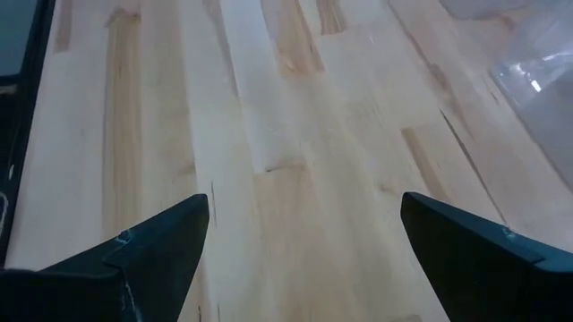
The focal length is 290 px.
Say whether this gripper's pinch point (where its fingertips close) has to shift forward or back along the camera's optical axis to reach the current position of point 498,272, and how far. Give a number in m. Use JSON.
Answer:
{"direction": "back", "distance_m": 0.043}

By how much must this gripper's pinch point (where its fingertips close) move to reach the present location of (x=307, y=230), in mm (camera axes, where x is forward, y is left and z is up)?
(107, -8, -33)

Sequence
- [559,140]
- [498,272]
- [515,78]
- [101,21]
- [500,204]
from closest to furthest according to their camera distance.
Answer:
[498,272] → [500,204] → [559,140] → [515,78] → [101,21]

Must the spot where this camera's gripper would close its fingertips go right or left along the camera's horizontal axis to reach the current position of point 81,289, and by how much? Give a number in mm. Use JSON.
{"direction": "left", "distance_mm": 44}

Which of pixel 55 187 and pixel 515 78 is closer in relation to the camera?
pixel 55 187

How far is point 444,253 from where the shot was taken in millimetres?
85

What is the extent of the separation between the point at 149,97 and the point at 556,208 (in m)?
0.351

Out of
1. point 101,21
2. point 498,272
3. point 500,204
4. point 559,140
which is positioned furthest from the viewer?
point 101,21

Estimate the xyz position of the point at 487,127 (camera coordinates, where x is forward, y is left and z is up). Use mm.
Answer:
(254, -180, 29)

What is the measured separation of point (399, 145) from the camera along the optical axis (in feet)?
0.811

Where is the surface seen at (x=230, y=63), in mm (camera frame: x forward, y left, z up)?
(290, 52, 96)

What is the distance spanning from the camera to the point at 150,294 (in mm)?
69

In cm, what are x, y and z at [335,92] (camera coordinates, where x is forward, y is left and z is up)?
(27.3, -4.9, 6.3)

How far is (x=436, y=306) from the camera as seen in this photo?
0.631 feet

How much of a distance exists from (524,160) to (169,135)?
0.980 feet

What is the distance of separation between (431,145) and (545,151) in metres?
0.095

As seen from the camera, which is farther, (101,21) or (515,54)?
(101,21)

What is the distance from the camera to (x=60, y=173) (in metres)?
0.239

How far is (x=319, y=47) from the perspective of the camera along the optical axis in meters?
0.299

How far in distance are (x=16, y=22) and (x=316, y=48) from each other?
1.082ft

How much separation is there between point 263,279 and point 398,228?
0.105 metres

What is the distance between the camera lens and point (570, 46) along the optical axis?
294 mm

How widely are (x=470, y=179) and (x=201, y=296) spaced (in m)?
0.222

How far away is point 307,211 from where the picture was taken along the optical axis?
0.730 ft

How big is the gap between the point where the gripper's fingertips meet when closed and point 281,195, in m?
0.120

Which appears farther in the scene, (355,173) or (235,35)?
(235,35)

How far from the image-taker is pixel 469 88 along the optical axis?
0.274 m
